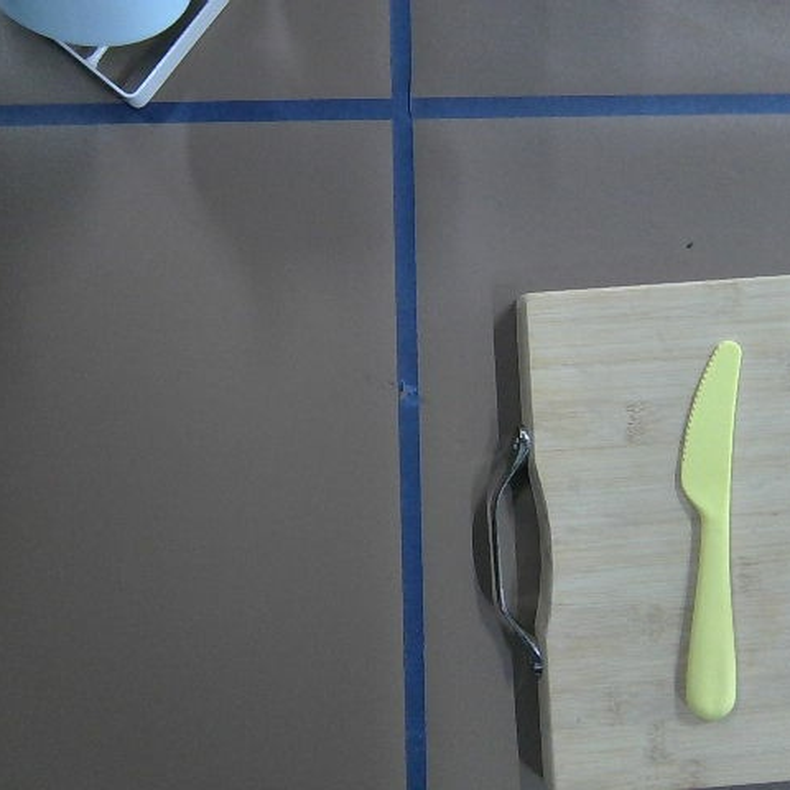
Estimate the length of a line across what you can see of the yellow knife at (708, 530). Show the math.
Physical span ≈ 17.0 cm
Opposite edges: (705, 718), (712, 354)
Span in the image = √((712 − 705)² + (718 − 354)²) = 364 px
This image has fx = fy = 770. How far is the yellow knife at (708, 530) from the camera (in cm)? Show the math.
Distance = focal length × physical span ÷ span in the image = 770 × 17.0 ÷ 364 = 36.0 cm
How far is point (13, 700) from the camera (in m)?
0.363
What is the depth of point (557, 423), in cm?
35.5
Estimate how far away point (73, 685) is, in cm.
36.4
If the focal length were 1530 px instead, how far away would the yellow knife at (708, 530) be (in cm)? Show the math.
Distance = focal length × physical span ÷ span in the image = 1530 × 17.0 ÷ 364 = 71.5 cm
